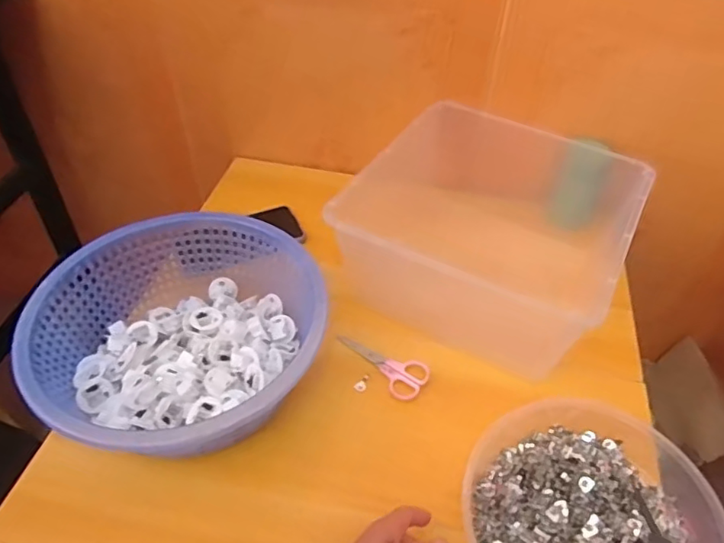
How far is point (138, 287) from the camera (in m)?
0.505
